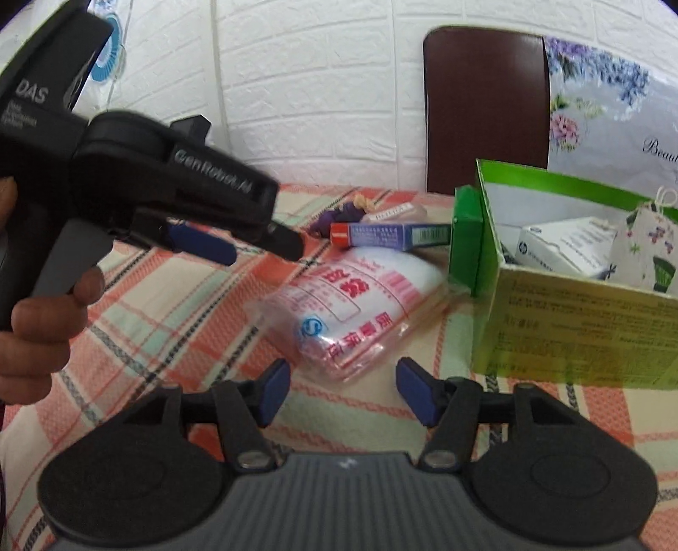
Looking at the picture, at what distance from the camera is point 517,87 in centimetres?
29.4

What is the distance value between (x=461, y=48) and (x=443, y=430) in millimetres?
435

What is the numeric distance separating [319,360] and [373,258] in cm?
7.7

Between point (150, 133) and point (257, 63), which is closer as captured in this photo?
point (150, 133)

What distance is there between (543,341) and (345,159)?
417mm

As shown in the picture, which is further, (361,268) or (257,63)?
(257,63)

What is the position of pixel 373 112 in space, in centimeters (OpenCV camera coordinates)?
(3.8, -26.2, 40.6)

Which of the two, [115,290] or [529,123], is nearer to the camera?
[115,290]

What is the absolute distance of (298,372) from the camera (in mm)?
166

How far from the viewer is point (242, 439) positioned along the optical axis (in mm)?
62

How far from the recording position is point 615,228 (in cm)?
21.6

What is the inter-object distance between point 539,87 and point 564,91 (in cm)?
3.6

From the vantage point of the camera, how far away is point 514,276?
4.56 inches

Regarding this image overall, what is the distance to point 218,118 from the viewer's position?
0.49m

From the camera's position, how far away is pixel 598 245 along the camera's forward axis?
0.19 meters

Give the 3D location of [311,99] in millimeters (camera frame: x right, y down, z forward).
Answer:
(-56, -300, 425)

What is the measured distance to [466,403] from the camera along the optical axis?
79 mm

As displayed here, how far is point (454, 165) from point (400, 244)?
25.4 centimetres

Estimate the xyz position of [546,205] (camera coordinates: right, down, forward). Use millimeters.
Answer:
(201, -87, 264)

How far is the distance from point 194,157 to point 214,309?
145 millimetres

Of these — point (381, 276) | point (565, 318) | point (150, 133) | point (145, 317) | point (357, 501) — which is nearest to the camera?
point (357, 501)

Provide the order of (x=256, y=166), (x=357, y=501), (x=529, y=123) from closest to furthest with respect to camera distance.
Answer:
(x=357, y=501) < (x=529, y=123) < (x=256, y=166)

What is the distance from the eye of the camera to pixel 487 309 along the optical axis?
135 mm
